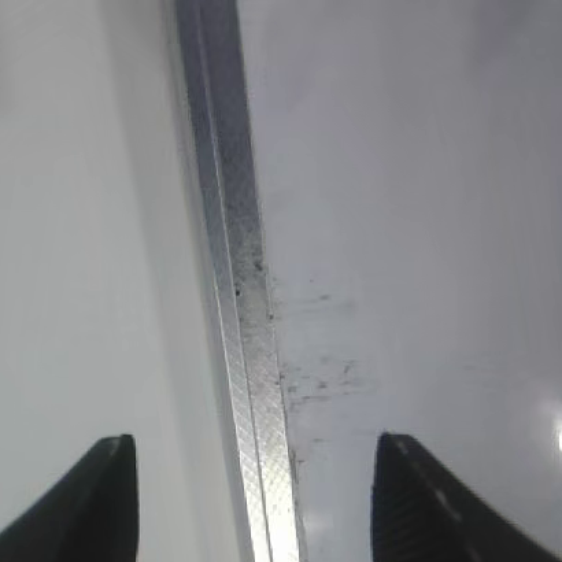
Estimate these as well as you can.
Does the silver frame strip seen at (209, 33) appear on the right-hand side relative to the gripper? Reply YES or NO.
NO.
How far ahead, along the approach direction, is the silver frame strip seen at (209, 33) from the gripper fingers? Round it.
0.09m.
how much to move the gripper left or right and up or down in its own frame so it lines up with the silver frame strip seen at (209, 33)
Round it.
0.01m left and 0.08m up.
